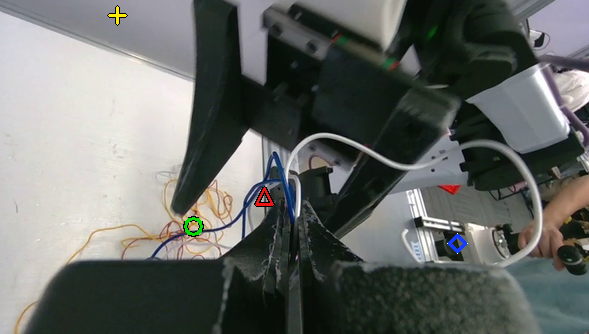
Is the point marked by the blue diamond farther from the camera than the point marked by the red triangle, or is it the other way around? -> The point marked by the blue diamond
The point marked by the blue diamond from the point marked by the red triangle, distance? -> Roughly 72.5 cm
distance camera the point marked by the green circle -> Roughly 48.0 cm
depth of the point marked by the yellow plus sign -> Roughly 51.3 cm
